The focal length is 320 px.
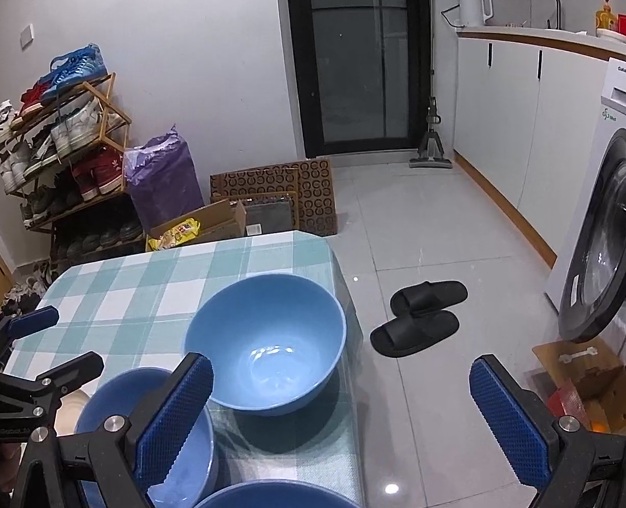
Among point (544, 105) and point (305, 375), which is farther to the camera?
point (544, 105)

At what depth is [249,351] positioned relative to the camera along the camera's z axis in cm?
36.3

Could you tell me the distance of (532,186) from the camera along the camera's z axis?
3.381 ft

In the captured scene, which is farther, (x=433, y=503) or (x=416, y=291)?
(x=416, y=291)

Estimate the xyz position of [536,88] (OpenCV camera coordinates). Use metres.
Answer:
(0.832, -0.657, 0.846)

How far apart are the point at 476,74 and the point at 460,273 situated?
1.09 m

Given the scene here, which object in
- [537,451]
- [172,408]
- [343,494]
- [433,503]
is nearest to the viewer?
[537,451]

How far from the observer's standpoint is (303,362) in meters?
0.36

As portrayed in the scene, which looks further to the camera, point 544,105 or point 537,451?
point 544,105

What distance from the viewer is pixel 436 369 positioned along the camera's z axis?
776 millimetres

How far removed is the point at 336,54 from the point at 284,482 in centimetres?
185.6

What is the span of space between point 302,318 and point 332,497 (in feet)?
0.70

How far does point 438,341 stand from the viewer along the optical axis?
33.24 inches

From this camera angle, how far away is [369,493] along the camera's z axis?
1.778 ft

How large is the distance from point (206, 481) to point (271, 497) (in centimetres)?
5.2

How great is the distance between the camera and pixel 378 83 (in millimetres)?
1612

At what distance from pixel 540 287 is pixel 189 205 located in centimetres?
135.8

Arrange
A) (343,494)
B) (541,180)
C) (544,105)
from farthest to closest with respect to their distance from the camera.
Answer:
(541,180) → (544,105) → (343,494)

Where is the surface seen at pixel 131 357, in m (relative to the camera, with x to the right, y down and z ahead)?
(-0.273, 0.148, 0.391)

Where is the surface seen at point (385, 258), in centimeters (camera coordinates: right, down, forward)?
(27.8, 1.8, 117.8)

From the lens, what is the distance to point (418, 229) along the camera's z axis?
1.31 m

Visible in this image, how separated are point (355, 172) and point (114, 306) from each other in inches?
62.24

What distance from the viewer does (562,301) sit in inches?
23.28
